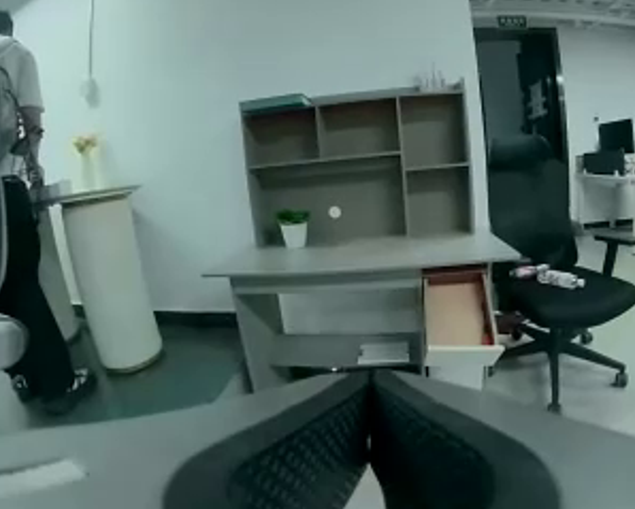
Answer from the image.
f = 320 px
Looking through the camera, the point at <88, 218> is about 1.2 m away.
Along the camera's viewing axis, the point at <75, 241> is 1.2 m out.
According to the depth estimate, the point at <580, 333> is 1.3 m from the camera.
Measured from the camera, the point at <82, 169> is 1.6 m away.
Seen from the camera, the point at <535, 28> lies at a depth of 2.7 m.
